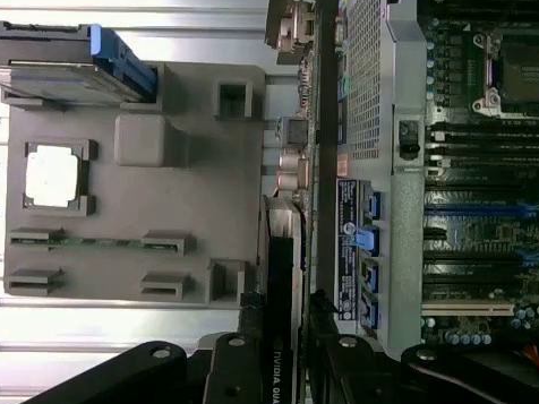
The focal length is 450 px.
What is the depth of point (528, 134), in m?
0.38
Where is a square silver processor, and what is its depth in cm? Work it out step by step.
Position in the image: (52, 165)
Opposite edges: (50, 206), (54, 146)
Apparent span = sqrt((54 - 50)^2 + (206 - 146)^2) = 60 px
Physical span: about 5.0 cm
Distance = focal length * physical span / apparent span = 450 * 5.0 / 60 = 37.5 cm
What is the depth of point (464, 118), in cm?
37.4
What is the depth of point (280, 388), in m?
0.14
